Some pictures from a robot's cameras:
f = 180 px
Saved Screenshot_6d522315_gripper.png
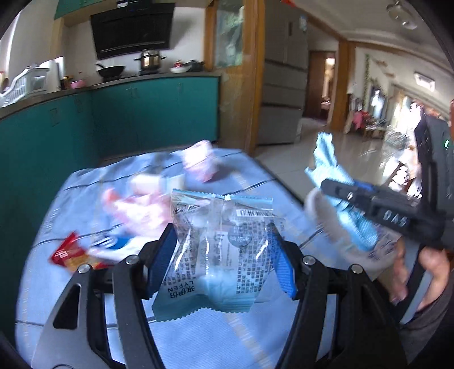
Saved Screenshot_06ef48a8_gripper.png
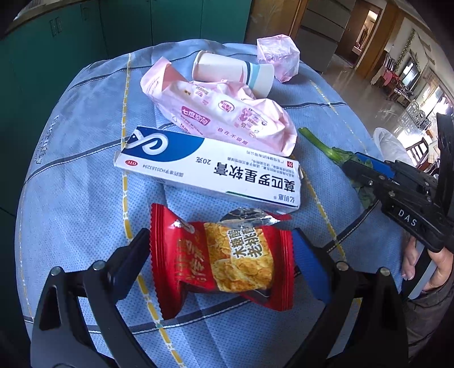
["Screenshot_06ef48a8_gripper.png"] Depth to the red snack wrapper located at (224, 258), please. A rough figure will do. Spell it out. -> Ninety-three millimetres
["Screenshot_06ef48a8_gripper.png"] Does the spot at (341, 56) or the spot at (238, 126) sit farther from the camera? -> The spot at (341, 56)
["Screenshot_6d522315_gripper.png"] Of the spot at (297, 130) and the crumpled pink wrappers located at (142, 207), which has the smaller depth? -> The crumpled pink wrappers located at (142, 207)
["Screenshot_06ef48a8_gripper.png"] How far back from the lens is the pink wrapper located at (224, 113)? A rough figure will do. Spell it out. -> One hundred twenty-two millimetres
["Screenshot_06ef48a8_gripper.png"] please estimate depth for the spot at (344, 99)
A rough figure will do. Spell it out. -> One thousand three hundred seventy-six millimetres
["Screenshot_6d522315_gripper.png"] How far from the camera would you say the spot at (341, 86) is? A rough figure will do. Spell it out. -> Two thousand nine hundred thirteen millimetres
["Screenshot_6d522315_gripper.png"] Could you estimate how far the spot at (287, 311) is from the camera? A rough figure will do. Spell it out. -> One hundred fifty-three millimetres
